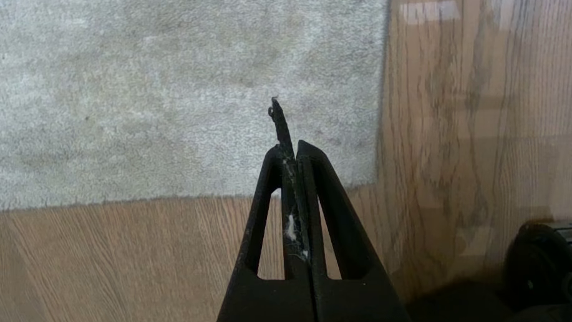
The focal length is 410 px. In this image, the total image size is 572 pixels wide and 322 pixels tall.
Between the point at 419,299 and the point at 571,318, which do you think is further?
the point at 419,299

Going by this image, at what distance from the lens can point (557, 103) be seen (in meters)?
0.482

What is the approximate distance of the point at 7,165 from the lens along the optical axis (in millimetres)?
467

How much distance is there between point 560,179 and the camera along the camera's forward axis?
520mm

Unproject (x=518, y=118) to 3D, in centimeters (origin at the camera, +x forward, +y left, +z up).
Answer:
(48.6, -26.8, 4.9)

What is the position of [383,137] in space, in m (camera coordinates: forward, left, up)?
(0.488, -0.114, 0.027)

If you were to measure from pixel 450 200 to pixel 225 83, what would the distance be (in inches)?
12.42

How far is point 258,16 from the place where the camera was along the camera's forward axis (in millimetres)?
416

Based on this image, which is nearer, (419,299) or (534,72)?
(534,72)

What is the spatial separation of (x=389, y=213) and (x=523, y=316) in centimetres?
19.2

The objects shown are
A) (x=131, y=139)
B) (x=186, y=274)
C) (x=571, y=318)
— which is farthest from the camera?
(x=186, y=274)

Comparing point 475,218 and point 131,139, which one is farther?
point 475,218

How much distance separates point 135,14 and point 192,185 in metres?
0.198

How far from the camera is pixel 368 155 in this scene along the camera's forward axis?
1.566 feet

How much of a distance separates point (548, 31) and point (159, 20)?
16.18 inches

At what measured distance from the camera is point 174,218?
0.511 metres

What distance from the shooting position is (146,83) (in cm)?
43.7

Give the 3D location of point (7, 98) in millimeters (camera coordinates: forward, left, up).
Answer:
(437, 315, 70)

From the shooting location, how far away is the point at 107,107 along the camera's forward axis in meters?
0.445

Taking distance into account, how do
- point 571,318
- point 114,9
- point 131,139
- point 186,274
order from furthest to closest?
point 186,274 → point 131,139 → point 114,9 → point 571,318

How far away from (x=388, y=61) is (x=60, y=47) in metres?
0.354

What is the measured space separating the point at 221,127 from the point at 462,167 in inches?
11.64

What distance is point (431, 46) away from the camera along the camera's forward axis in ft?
1.479
